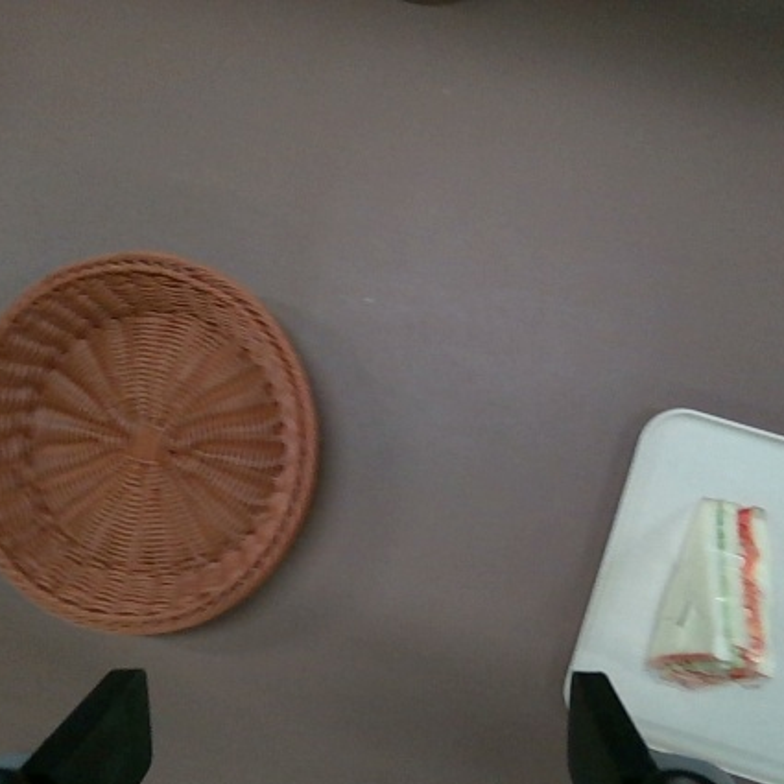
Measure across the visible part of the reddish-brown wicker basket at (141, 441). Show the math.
Actual span ≈ 29.0 cm
Opposite edges: (137, 253), (137, 633)
Span in pixels = 633 − 253 = 380 px
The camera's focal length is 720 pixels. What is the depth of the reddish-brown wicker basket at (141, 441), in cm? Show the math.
Depth = focal length × actual span ÷ span in pixels = 720 × 29.0 ÷ 380 = 54.9 cm
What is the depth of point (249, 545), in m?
0.559
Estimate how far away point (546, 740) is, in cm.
57.2
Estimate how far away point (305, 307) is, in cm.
58.9
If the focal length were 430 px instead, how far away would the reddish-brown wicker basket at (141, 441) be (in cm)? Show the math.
Depth = focal length × actual span ÷ span in pixels = 430 × 29.0 ÷ 380 = 32.8 cm
